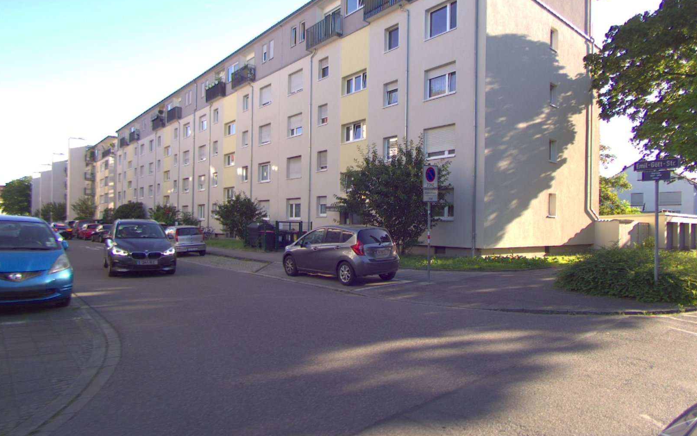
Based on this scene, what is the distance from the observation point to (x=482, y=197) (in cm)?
1818

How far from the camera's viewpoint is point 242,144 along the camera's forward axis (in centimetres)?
3426

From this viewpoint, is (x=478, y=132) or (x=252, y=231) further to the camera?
(x=252, y=231)

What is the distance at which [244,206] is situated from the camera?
90.9ft

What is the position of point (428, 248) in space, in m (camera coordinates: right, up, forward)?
(3.78, -1.42, 20.45)

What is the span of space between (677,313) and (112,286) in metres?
11.6

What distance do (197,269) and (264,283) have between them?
4.37 meters

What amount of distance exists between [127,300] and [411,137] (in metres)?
15.8

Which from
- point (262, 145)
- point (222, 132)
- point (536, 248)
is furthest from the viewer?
point (222, 132)

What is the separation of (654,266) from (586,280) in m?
1.35

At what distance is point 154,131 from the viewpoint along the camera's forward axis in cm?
5128

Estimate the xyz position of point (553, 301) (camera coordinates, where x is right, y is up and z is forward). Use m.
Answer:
(4.15, -1.64, 8.87)

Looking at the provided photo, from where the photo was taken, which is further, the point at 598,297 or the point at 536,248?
the point at 536,248

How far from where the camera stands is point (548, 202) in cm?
2187

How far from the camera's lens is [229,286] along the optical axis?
10.2 metres

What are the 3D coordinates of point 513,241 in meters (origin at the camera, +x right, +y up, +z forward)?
(7.36, -1.02, 19.52)

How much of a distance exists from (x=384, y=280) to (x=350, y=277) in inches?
45.2

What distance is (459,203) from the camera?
747 inches

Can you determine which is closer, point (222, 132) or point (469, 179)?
point (469, 179)

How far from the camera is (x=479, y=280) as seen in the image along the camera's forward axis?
11797 millimetres

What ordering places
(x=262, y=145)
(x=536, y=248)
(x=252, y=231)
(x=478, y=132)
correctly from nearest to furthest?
(x=478, y=132), (x=536, y=248), (x=252, y=231), (x=262, y=145)

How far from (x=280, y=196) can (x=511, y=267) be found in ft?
60.6

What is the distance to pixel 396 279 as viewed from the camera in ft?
38.8
